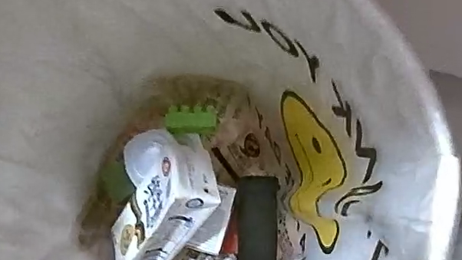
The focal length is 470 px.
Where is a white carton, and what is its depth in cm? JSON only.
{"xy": [171, 204], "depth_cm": 33.2}
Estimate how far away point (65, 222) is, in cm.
37.2
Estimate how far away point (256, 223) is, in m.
0.366
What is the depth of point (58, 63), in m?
0.275
